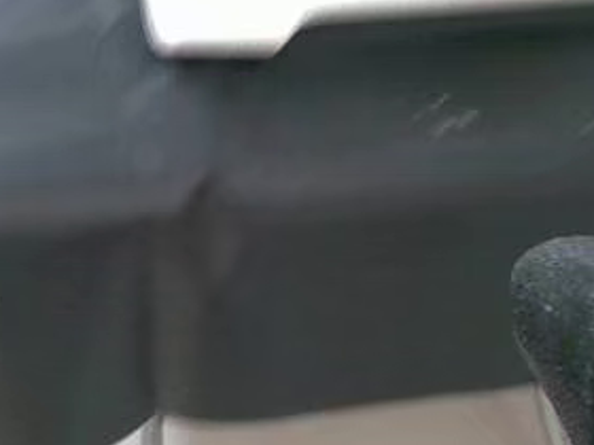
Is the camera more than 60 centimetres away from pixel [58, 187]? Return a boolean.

False

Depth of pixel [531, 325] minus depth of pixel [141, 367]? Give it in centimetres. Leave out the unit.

-20.2

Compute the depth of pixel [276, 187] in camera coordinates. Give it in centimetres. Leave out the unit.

27.3

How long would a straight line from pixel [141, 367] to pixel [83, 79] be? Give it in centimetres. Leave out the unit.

10.3

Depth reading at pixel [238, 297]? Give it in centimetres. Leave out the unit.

29.3

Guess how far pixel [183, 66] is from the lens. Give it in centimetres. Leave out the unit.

28.6

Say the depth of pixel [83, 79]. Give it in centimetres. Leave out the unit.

27.5

